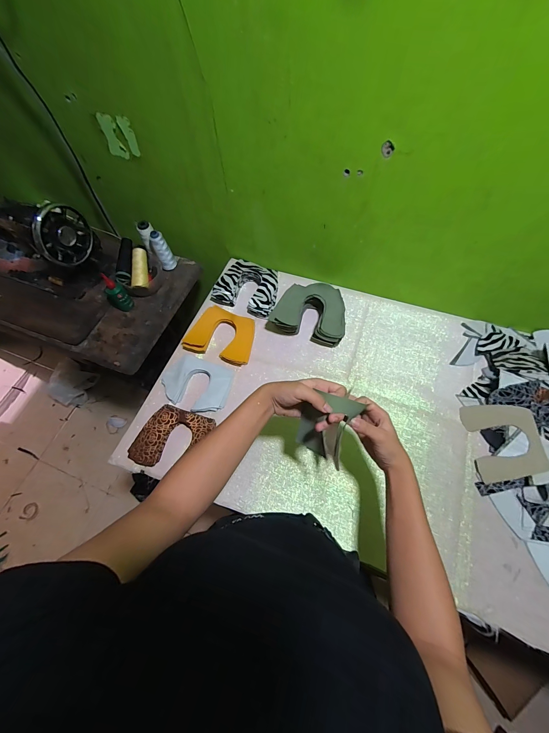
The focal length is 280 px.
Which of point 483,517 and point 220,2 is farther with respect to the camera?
point 483,517

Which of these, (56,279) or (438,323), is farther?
(56,279)

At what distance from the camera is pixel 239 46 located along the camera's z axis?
1.453 feet

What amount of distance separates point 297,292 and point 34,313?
712 millimetres

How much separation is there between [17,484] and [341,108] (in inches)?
73.62

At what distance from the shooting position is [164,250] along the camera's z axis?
0.795 m

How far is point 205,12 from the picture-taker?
1.384 ft

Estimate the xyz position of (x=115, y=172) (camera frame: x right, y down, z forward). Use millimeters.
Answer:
(-422, -515, 754)

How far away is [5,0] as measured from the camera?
1.671 ft

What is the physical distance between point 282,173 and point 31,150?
30.00 inches

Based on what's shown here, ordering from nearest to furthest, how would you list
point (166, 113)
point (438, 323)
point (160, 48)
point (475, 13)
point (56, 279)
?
point (475, 13)
point (160, 48)
point (166, 113)
point (438, 323)
point (56, 279)

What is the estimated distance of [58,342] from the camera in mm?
745

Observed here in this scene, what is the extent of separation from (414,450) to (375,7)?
688 millimetres

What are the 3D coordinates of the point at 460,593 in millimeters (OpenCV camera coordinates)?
(315, 384, 481)

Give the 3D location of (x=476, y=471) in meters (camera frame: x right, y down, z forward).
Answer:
(0.397, 0.207, 0.559)

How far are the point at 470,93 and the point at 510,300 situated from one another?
42.1cm

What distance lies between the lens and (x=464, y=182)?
477mm

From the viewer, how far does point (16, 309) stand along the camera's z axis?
2.593 ft

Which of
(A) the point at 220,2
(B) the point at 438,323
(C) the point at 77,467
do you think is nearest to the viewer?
(A) the point at 220,2

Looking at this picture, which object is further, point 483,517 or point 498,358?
point 498,358

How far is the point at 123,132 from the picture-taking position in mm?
639

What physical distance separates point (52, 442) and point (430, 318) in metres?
1.748

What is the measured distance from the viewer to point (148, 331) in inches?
29.75
